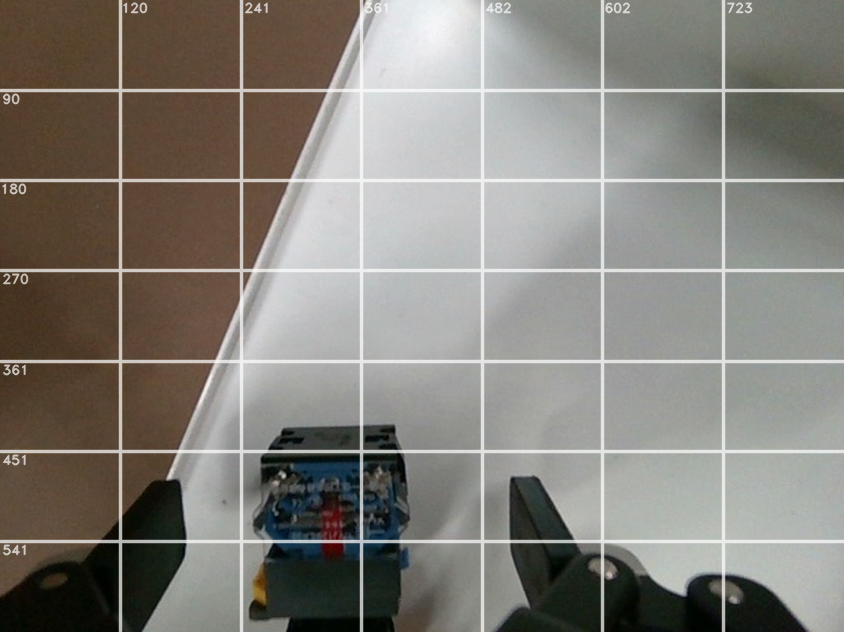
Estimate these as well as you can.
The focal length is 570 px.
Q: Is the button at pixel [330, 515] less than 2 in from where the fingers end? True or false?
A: True
